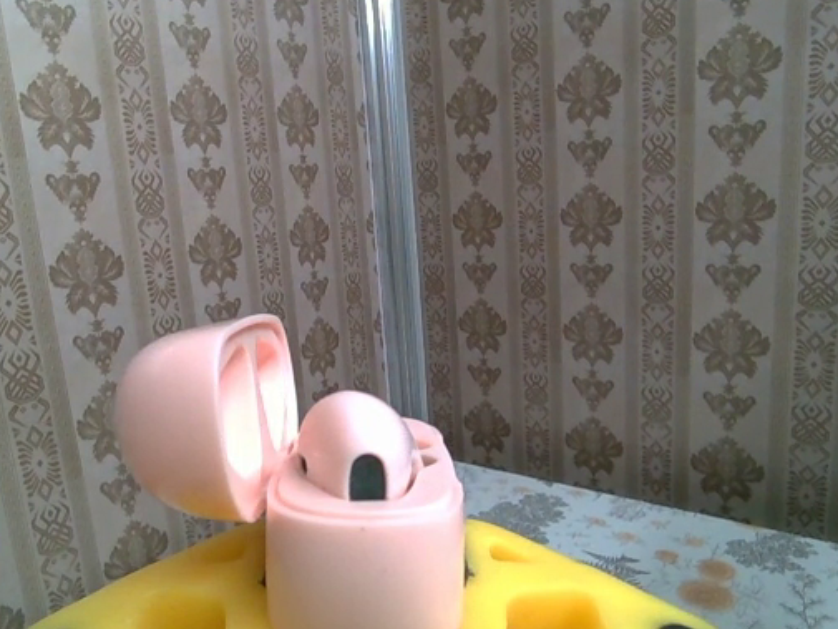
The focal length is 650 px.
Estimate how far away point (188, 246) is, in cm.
63.5
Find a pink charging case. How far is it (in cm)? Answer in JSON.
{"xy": [364, 570], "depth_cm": 5.7}
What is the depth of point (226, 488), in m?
0.068
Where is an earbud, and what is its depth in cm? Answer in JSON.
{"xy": [355, 448], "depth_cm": 6.2}
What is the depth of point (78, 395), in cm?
55.6
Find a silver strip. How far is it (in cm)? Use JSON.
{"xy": [389, 155], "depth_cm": 83.6}
